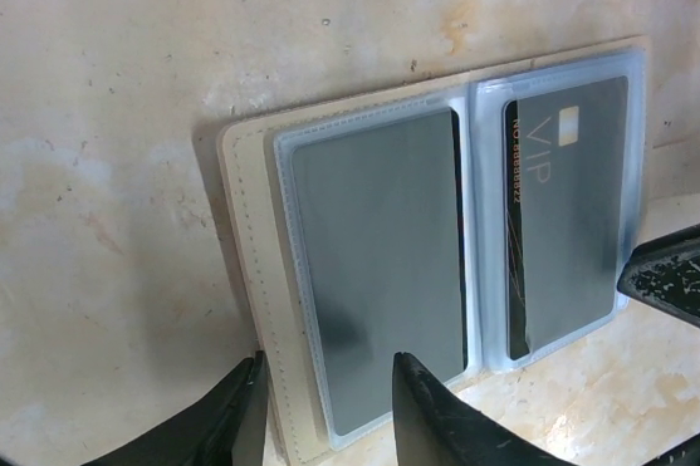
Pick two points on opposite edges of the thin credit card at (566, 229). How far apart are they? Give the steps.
Real size ≈ 8.4 cm
Edges: (566, 89), (566, 334)
Size in pixels = 334 - 89 = 245 px
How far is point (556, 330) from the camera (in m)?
0.193
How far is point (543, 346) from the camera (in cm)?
19.2
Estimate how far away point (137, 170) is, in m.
0.124
